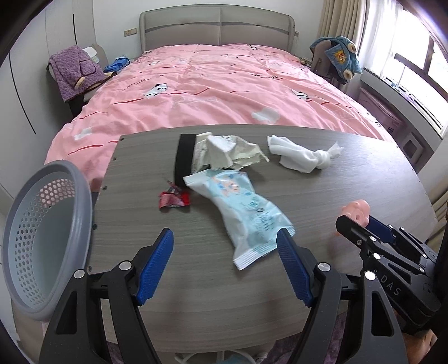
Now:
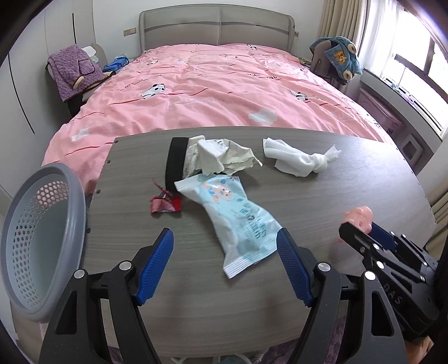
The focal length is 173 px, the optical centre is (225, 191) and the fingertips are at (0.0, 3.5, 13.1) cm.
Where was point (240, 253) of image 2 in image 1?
[250, 245]
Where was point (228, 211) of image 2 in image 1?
[237, 204]
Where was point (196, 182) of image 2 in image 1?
[205, 177]
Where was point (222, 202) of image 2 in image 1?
[231, 196]
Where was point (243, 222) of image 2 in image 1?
[252, 215]
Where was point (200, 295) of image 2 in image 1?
[208, 288]
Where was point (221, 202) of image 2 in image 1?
[230, 195]
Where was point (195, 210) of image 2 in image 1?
[204, 205]
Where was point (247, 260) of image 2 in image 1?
[256, 252]
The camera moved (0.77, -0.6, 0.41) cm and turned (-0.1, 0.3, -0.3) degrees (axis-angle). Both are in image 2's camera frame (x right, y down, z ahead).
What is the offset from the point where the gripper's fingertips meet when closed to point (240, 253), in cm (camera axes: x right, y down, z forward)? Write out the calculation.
Match in image 1: (250, 245)
Lens distortion: small
With the camera's turn undone = (250, 245) rotated by (0.1, -0.3, 0.3) degrees = (249, 245)
Shift in x = 249 - 240 = 9 px, too small to triangulate
Depth: about 14.5 cm
Right of the camera: about 1.4 cm
Down from the camera: about 5.5 cm
From the fingertips = (right, down, depth) - fingertips = (1.4, 5.5, 14.5) - (0.0, 3.5, 13.1) = (1.4, 2.0, 1.4) cm
Between the fingers? no
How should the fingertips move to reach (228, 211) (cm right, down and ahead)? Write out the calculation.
Match in image 1: (237, 204)
Lens distortion: small
With the camera's turn undone = (237, 204) rotated by (0.1, -0.3, 0.3) degrees = (236, 204)
Shift in x = 236 - 228 = 8 px, too small to triangulate
Depth: about 15.3 cm
Right of the camera = (x - centre x) * depth / focal length = (228 - 225) * 15.3 / 173 = 0.3 cm
Down from the camera = (y - centre y) * depth / focal length = (211 - 191) * 15.3 / 173 = 1.8 cm
From the fingertips = (right, down, depth) - fingertips = (0.3, 1.8, 15.3) - (0.0, 3.5, 13.1) = (0.3, -1.7, 2.2) cm
Between the fingers? no
